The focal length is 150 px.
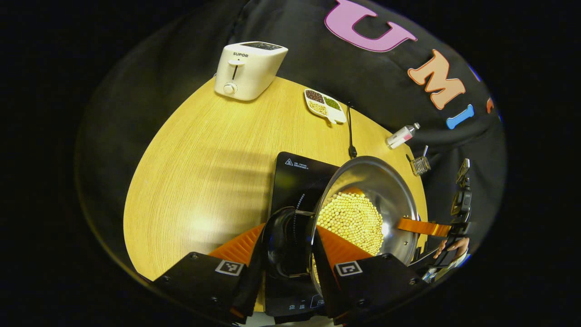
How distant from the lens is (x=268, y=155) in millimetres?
283

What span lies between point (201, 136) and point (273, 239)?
248 millimetres

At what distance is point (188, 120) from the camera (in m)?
0.241

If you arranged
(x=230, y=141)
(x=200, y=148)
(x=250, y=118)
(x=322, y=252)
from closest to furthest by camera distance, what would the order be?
(x=322, y=252)
(x=200, y=148)
(x=230, y=141)
(x=250, y=118)

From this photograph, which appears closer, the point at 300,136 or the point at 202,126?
the point at 202,126

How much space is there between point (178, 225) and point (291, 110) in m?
0.407

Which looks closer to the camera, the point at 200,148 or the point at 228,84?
the point at 200,148

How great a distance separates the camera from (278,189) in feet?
0.674

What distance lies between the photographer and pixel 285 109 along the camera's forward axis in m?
0.383

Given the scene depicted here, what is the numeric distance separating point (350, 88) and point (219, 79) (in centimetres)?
50.8

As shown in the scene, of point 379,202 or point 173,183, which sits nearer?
point 173,183

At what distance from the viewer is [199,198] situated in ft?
0.624

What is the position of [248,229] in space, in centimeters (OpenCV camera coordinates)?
(-6.7, 11.3, 19.9)

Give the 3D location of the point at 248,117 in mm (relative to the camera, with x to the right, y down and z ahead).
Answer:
(-99, -127, 312)

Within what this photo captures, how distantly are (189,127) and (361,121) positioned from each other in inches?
24.83

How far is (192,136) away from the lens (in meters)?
0.231

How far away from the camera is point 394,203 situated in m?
0.235

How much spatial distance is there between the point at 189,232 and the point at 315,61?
65.1 centimetres

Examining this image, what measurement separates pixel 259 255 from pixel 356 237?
0.626ft

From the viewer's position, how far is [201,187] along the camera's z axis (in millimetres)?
200

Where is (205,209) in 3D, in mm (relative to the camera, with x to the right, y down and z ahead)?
(-131, 76, 187)

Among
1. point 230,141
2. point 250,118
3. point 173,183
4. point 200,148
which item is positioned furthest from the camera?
point 250,118

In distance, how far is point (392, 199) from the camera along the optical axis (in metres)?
0.236
